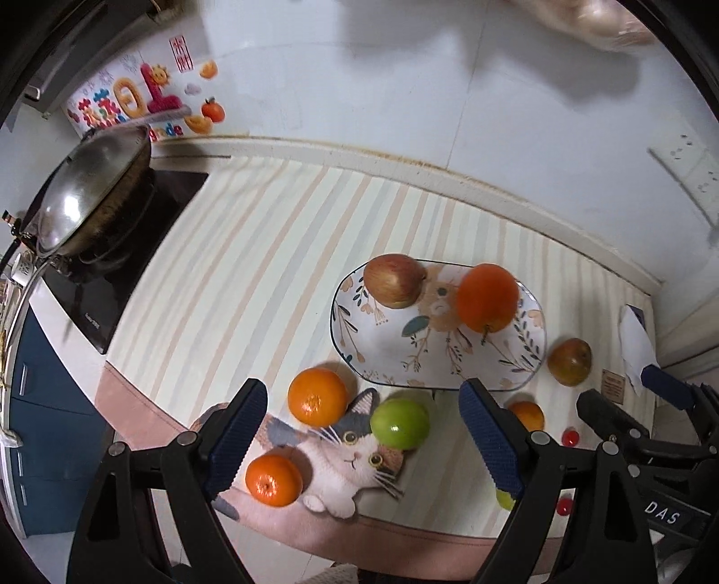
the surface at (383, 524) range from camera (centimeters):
24.3
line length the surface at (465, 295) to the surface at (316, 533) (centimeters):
32.9
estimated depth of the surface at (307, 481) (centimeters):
26.4
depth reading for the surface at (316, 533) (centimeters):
23.7
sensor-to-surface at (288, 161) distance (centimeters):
44.8
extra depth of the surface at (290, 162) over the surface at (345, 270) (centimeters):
8.4
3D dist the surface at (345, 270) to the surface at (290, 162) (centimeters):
25.8
